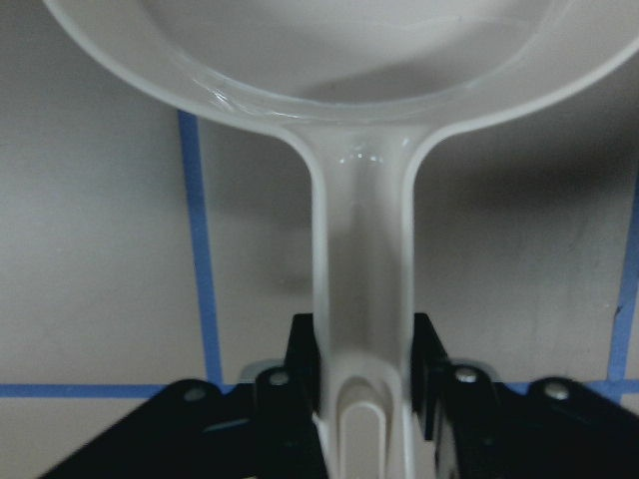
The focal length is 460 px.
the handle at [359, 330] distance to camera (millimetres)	145
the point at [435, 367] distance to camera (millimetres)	114
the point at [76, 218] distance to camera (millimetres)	246
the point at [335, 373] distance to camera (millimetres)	144
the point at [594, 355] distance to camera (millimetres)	248
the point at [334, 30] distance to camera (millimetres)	180
